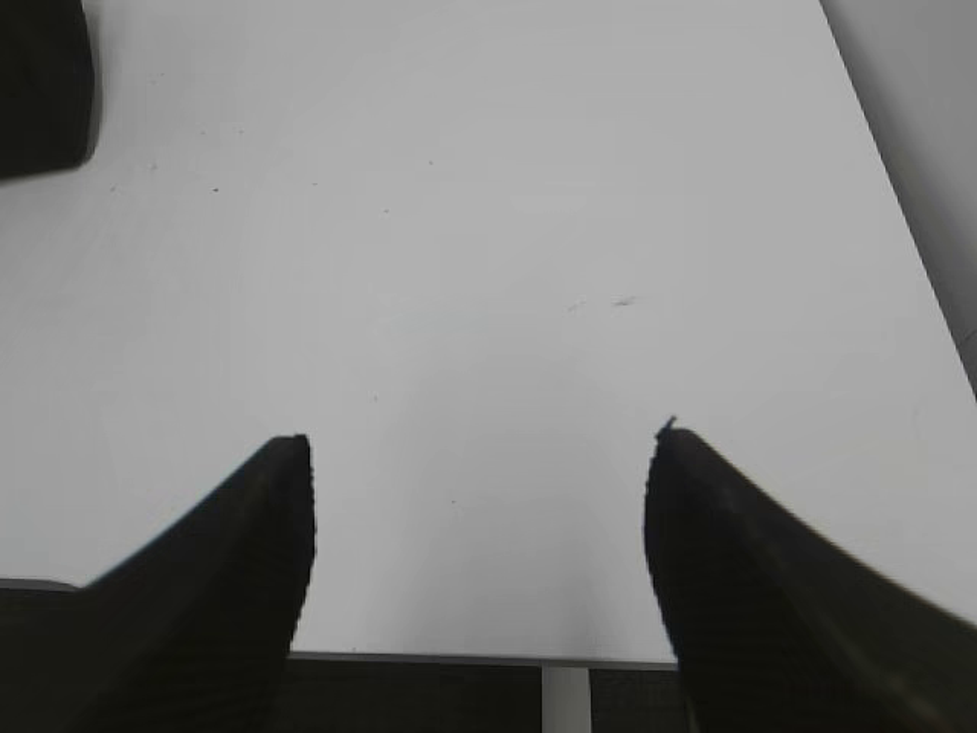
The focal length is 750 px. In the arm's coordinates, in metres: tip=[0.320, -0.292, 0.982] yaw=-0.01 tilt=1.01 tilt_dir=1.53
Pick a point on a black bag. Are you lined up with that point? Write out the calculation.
Black bag: at (43, 84)
Spot straight below the gripper: (450, 689)
Gap right in the image ≈ -0.210 m
Gap up in the image ≈ 0.275 m
Image right, in the arm's axes = (cos(yaw), sin(yaw)) = (cos(-0.01), sin(-0.01)) = (1.000, -0.010)
Image up, in the arm's axes = (-sin(yaw), cos(yaw)) = (0.010, 1.000)
Move = gap right × image right + gap up × image up = -0.210 × (1.000, -0.010) + 0.275 × (0.010, 1.000) = (-0.207, 0.277) m
New position = tip + move = (0.320, -0.292) + (-0.207, 0.277) = (0.113, -0.015) m
Distance to move = √((-0.207)² + 0.277²) = 0.346 m
Lined up (within 0.02 m)? 0.346 ≥ 0.02, so no
